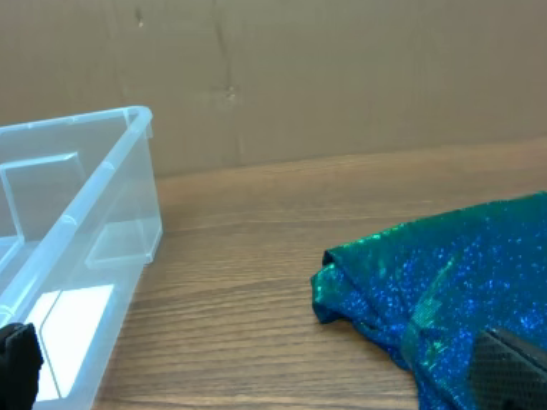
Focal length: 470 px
Relative to the gripper, the sparkly blue cloth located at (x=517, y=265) is on the right.
The along-axis distance from the fingertips to the sparkly blue cloth works out to 0.194 meters.
